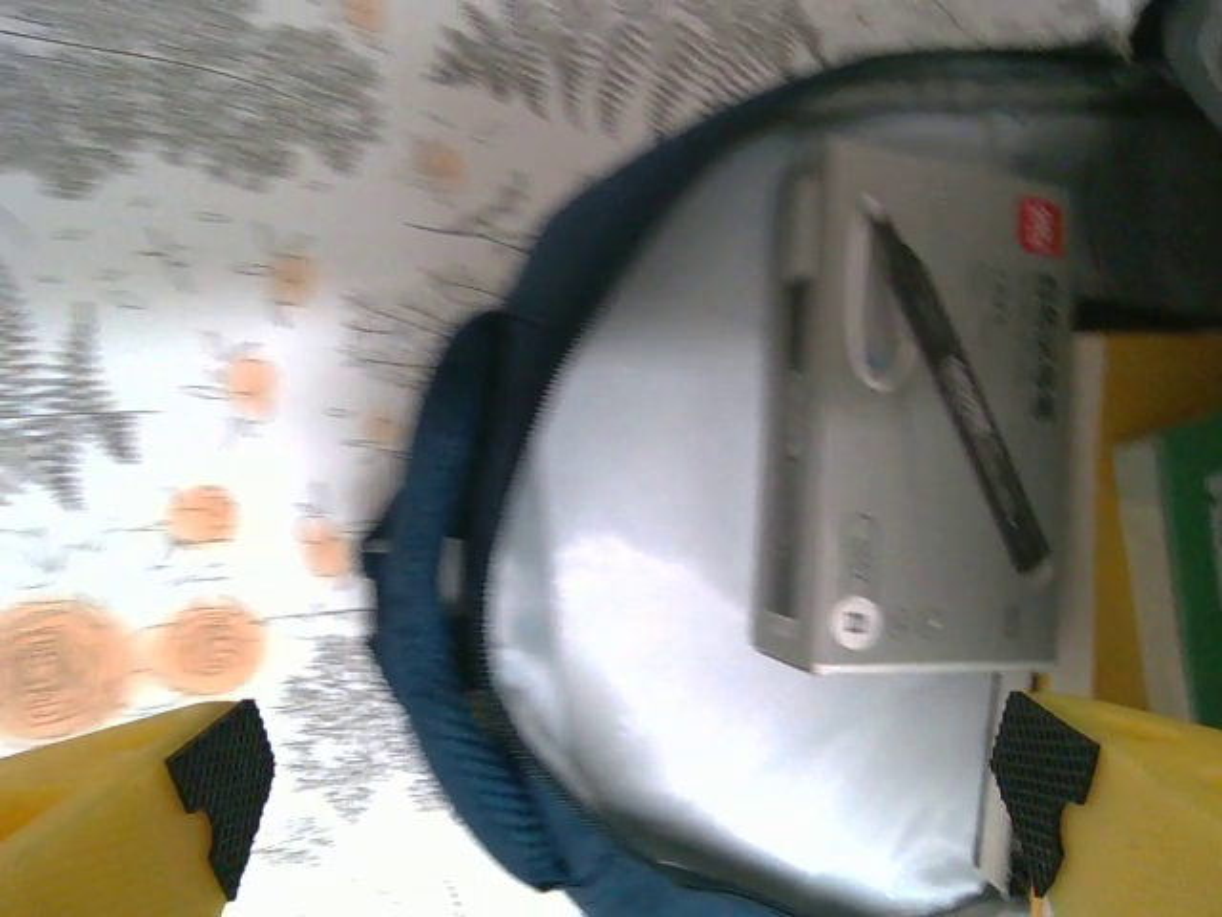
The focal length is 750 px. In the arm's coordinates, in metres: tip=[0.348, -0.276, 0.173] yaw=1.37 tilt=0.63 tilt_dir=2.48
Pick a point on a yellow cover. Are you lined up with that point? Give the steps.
Yellow cover: pixel (1140, 375)
Going straight down, the gripper lands at: (480, 617)
Gap right in the picture ≈ 0.195 m
Gap up in the picture ≈ 0.072 m
Picture right, in the arm's axes = (cos(yaw), sin(yaw)) = (cos(1.37), sin(1.37)) = (0.199, 0.980)
Picture up, in the arm's axes = (-sin(yaw), cos(yaw)) = (-0.980, 0.199)
Move = gap right × picture right + gap up × picture up = 0.195 × (0.199, 0.980) + 0.072 × (-0.980, 0.199) = (-0.032, 0.205) m
Target = tip + move = (0.348, -0.276) + (-0.032, 0.205) = (0.316, -0.071) m
Distance to move = √((-0.032)² + 0.205²) = 0.207 m
Lined up (within 0.02 m)? 0.207 ≥ 0.02, so no
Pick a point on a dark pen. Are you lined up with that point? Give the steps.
Dark pen: pixel (965, 411)
Going straight down, the gripper lands at: (480, 617)
Gap right in the picture ≈ 0.132 m
Gap up in the picture ≈ 0.059 m
Picture right, in the arm's axes = (cos(yaw), sin(yaw)) = (cos(1.37), sin(1.37)) = (0.199, 0.980)
Picture up, in the arm's axes = (-sin(yaw), cos(yaw)) = (-0.980, 0.199)
Move = gap right × picture right + gap up × picture up = 0.132 × (0.199, 0.980) + 0.059 × (-0.980, 0.199) = (-0.032, 0.141) m
Target = tip + move = (0.348, -0.276) + (-0.032, 0.141) = (0.316, -0.135) m
Distance to move = √((-0.032)² + 0.141²) = 0.145 m
Lined up (within 0.02 m)? 0.145 ≥ 0.02, so no
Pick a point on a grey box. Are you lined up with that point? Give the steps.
Grey box: pixel (917, 402)
Going straight down, the gripper lands at: (480, 617)
Gap right in the picture ≈ 0.116 m
Gap up in the picture ≈ 0.061 m
Picture right, in the arm's axes = (cos(yaw), sin(yaw)) = (cos(1.37), sin(1.37)) = (0.199, 0.980)
Picture up, in the arm's axes = (-sin(yaw), cos(yaw)) = (-0.980, 0.199)
Move = gap right × picture right + gap up × picture up = 0.116 × (0.199, 0.980) + 0.061 × (-0.980, 0.199) = (-0.037, 0.126) m
Target = tip + move = (0.348, -0.276) + (-0.037, 0.126) = (0.311, -0.150) m
Distance to move = √((-0.037)² + 0.126²) = 0.131 m
Lined up (within 0.02 m)? 0.131 ≥ 0.02, so no
